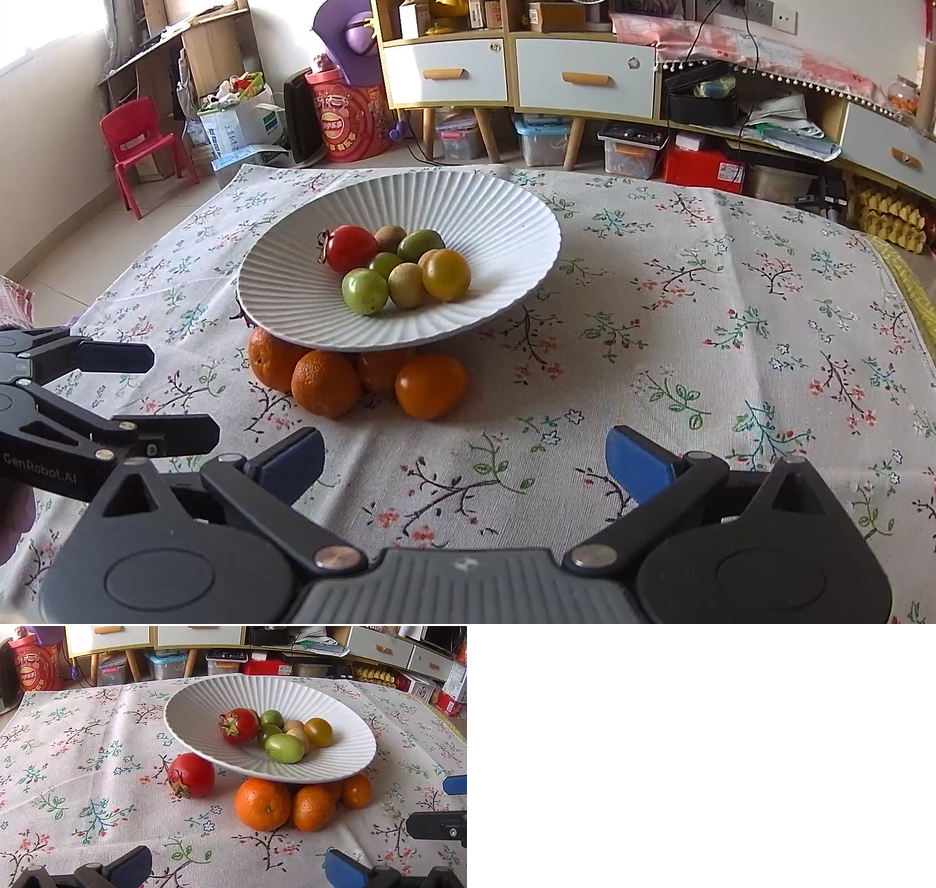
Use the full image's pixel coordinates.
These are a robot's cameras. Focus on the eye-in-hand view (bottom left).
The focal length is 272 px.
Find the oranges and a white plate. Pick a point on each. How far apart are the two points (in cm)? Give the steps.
Oranges: at (263, 802), depth ≈ 18.8 cm
White plate: at (195, 720), depth ≈ 26.0 cm
Gap across the image ≈ 9.7 cm
Depth gap = 26.0 − 18.8 = 7.2 cm
Total distance = √(gap across the image² + depth gap²) = √(9.7² + 7.2²) = 12.1 cm
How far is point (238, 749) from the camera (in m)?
0.256
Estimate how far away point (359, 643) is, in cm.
113.3
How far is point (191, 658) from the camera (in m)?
1.102
